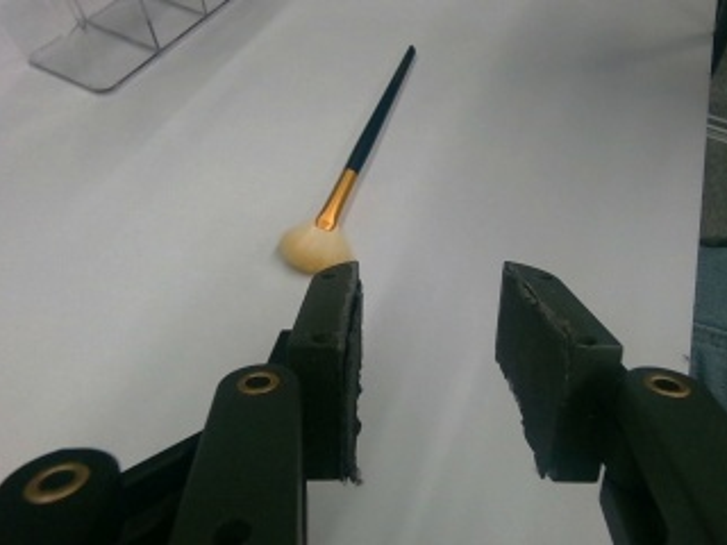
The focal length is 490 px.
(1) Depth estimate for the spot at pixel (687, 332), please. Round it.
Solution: About 0.19 m
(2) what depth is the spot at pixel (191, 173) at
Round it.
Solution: About 0.23 m
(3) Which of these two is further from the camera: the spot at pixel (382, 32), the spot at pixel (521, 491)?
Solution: The spot at pixel (382, 32)
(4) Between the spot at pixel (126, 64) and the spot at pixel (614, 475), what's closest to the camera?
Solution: The spot at pixel (614, 475)
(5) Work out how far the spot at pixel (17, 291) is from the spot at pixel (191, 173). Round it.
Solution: About 0.09 m
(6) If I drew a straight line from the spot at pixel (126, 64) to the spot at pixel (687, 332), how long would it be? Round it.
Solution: About 0.31 m
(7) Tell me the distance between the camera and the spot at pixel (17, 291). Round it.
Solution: About 0.20 m
